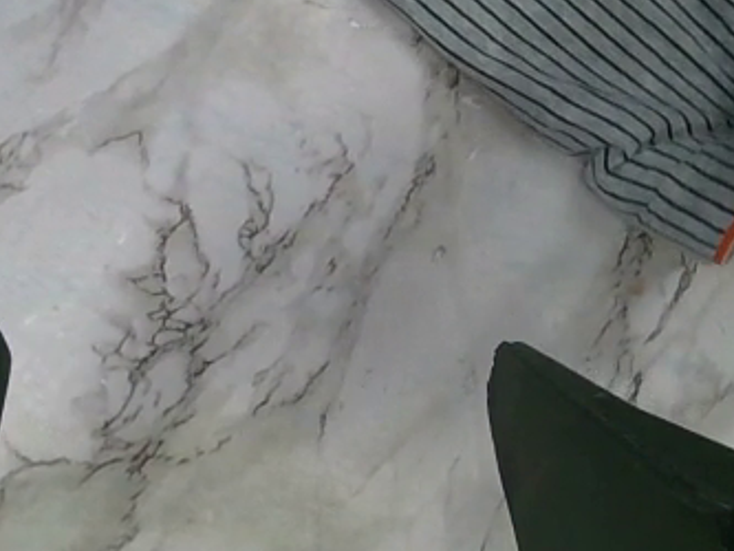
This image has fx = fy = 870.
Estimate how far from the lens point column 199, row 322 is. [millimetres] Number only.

275

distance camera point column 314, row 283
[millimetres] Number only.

282

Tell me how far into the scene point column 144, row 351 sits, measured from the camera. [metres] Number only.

0.271

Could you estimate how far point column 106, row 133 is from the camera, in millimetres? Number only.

270

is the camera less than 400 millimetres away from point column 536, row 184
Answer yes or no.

Yes

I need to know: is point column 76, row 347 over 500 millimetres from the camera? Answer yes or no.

No

